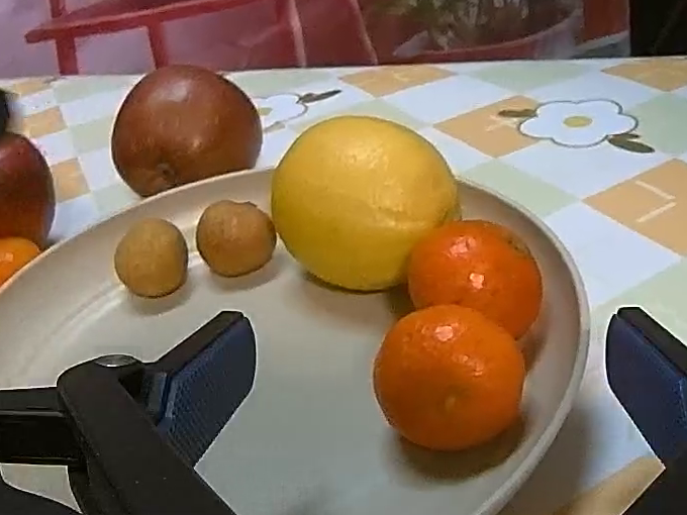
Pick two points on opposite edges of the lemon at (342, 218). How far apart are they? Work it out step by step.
Actual size ~ 5.7 cm
Endpoints: (302, 268), (415, 131)
Size in the image = sqrt((415 - 302)**2 + (268 - 131)**2) = 178 px
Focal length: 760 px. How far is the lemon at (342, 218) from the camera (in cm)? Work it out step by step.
Distance from the camera = focal length * actual size / size in the image = 760 * 5.7 / 178 = 24.3 cm
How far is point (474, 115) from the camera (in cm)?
38.2
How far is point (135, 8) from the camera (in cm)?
90.5
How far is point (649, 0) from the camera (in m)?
1.33
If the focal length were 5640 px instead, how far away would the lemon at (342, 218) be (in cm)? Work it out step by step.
Distance from the camera = focal length * actual size / size in the image = 5640 * 5.7 / 178 = 180.6 cm
